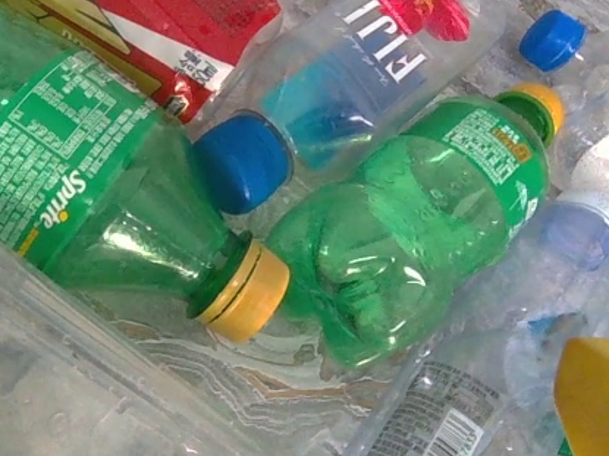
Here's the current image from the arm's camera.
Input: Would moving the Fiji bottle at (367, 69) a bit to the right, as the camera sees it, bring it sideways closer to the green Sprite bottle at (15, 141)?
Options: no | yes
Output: no
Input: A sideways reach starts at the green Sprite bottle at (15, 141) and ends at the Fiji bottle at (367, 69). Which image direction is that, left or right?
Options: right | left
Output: right
